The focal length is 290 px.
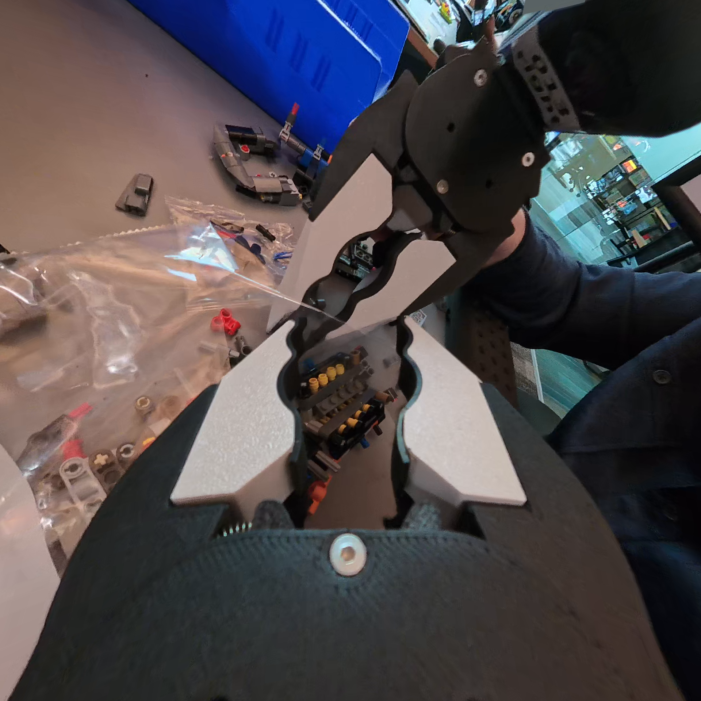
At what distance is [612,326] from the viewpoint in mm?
324

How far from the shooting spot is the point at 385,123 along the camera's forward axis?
0.129m

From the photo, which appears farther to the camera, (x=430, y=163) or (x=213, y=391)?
(x=430, y=163)

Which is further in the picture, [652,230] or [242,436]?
[652,230]

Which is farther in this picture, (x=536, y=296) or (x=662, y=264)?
(x=662, y=264)

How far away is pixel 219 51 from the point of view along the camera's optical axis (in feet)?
0.897

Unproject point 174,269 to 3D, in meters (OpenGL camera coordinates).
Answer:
(-0.108, 0.050, -0.181)

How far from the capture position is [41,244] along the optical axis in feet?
0.507

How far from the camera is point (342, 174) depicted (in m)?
0.134

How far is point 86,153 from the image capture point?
7.39 inches

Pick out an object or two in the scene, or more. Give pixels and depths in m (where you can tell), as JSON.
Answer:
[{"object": "partly hidden black-and-yellow lego assembly", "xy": [341, 402], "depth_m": 0.185}, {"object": "clear plastic parts bag", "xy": [125, 303]}]

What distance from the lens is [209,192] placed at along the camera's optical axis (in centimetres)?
22.8

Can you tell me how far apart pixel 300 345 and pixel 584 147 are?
5.517m

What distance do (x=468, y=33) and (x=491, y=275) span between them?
249.2cm

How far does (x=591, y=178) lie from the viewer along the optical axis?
3.881 m

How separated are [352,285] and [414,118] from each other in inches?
6.12

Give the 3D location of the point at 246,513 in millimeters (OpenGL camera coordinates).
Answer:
(-23, -36, -65)

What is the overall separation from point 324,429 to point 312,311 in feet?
0.224
